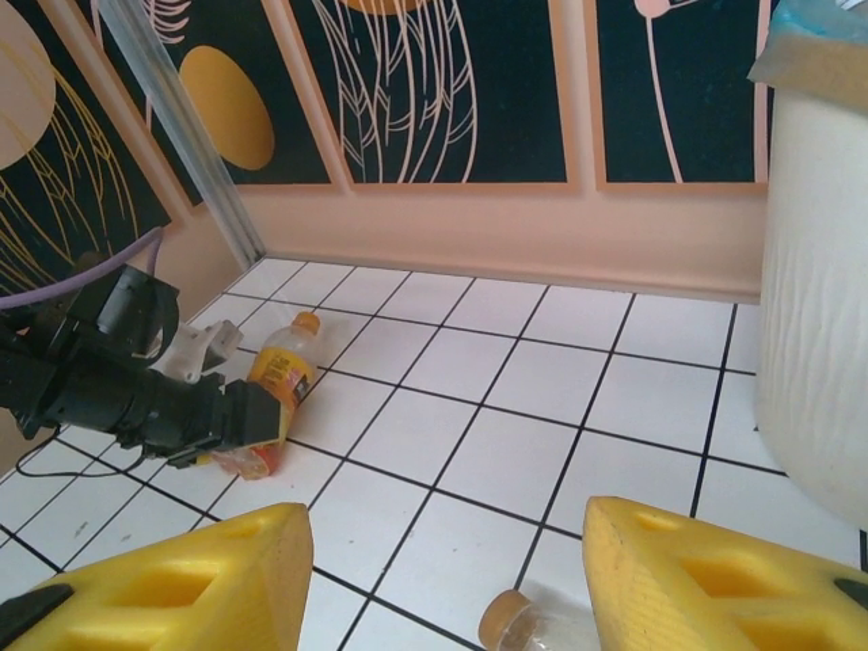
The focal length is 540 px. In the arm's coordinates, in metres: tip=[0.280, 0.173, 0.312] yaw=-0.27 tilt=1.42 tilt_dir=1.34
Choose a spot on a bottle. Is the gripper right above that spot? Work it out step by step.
Bottle: pixel (513, 624)
Spot straight below the gripper: below the image
Error right in the image ≈ -0.018 m
Error up in the image ≈ 0.105 m
Image right, in the arm's axes = (cos(yaw), sin(yaw)) = (cos(-0.27), sin(-0.27)) = (0.964, -0.267)
Image up, in the arm's axes = (-sin(yaw), cos(yaw)) = (0.267, 0.964)
Move = error right × image right + error up × image up = -0.018 × (0.964, -0.267) + 0.105 × (0.267, 0.964) = (0.011, 0.106) m
Goal = tip + move = (0.280, 0.173) + (0.011, 0.106) = (0.291, 0.279) m
Distance to move = √(0.011² + 0.106²) = 0.107 m
Lined up (within 0.02 m)? 0.107 ≥ 0.02, so no
